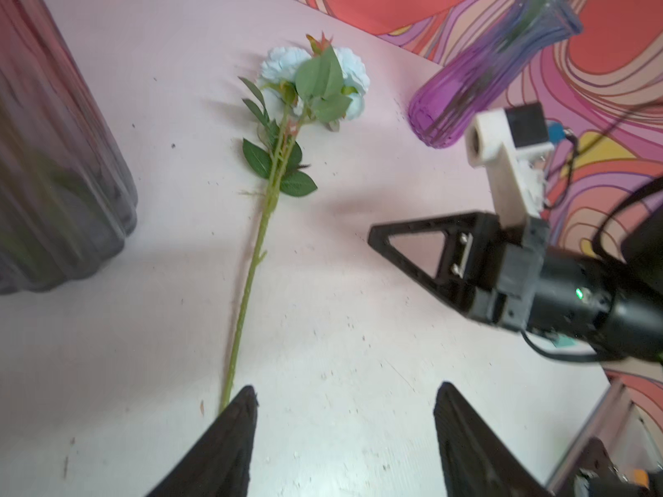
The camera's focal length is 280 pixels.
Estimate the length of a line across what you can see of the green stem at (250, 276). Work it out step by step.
Physical span ≈ 23.2 cm
Edge pixels: (225, 379), (288, 129)
Span in pixels = √((288 − 225)² + (379 − 129)²) = 258 px
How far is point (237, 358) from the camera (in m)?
0.215
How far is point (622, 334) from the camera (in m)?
0.176
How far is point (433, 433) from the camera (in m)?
0.282
